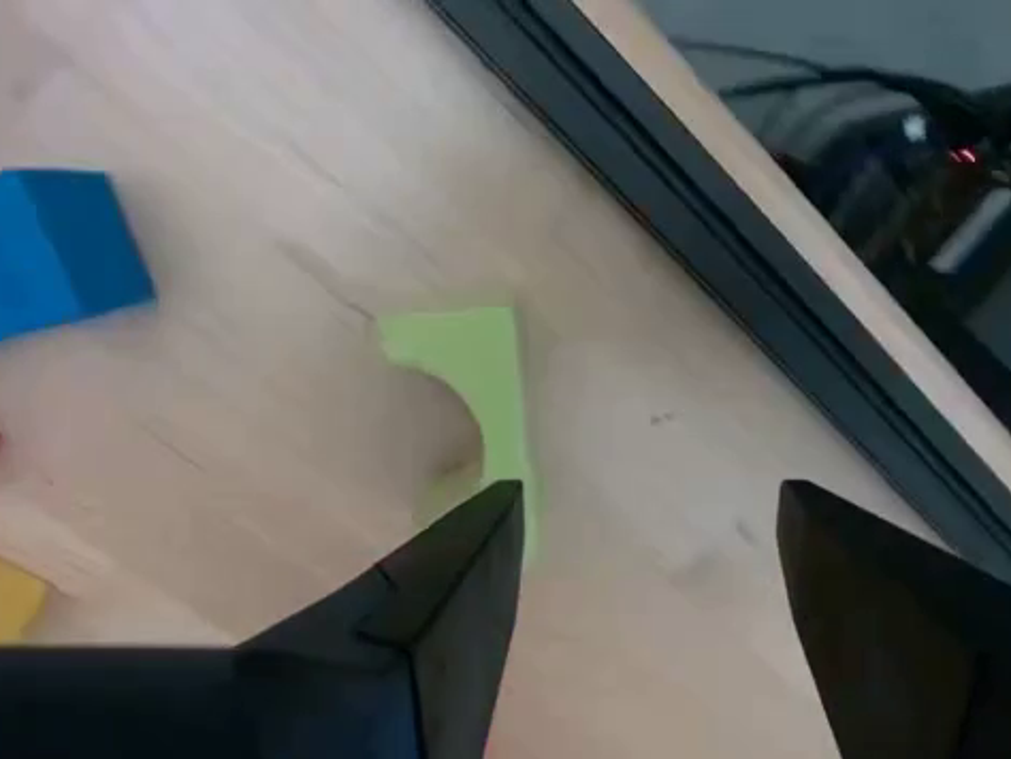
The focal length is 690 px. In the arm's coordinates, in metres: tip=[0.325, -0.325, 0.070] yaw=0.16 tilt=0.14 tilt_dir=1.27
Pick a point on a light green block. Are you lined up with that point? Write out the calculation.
Light green block: at (457, 344)
Going straight down, the gripper lands at: (610, 394)
Gap right in the picture ~ -0.035 m
Gap up in the picture ~ 0.019 m
Picture right, in the arm's axes = (cos(yaw), sin(yaw)) = (cos(0.16), sin(0.16)) = (0.987, 0.159)
Picture up, in the arm's axes = (-sin(yaw), cos(yaw)) = (-0.159, 0.987)
Move = gap right * picture right + gap up * picture up = -0.035 * (0.987, 0.159) + 0.019 * (-0.159, 0.987) = (-0.038, 0.013) m
New position = tip + move = (0.325, -0.325) + (-0.038, 0.013) = (0.287, -0.312) m
Length of the move = sqrt((-0.038)**2 + 0.013**2) = 0.040 m
Lined up (within 0.02 m)? 0.040 >= 0.02, so no
